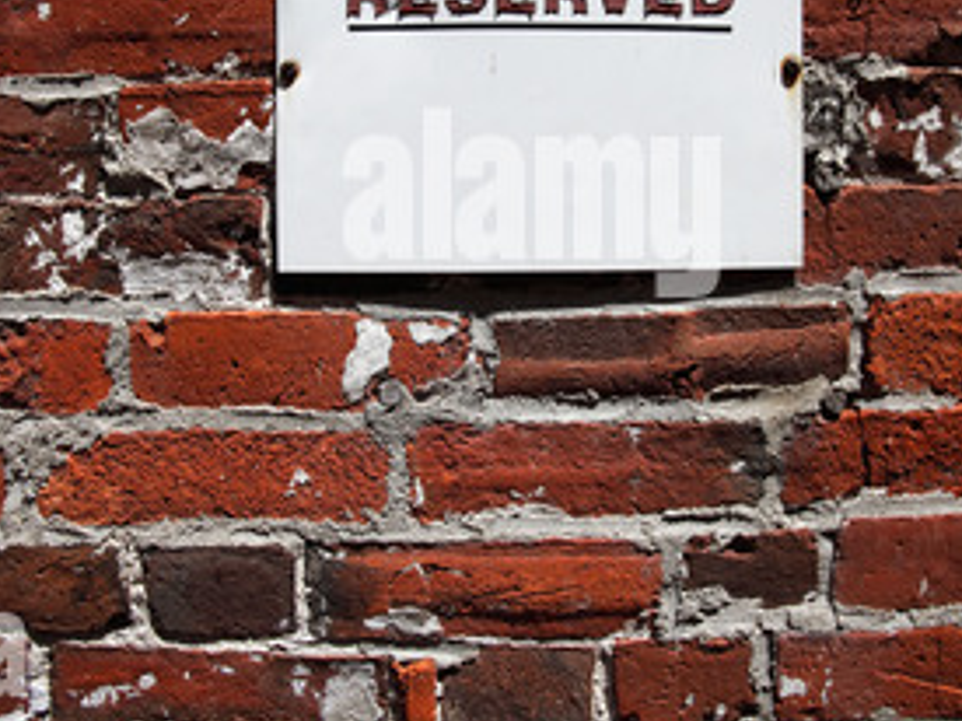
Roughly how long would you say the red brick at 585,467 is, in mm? 204 millimeters
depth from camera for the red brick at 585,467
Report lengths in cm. 65.1 centimeters
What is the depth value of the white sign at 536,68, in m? 0.638 meters
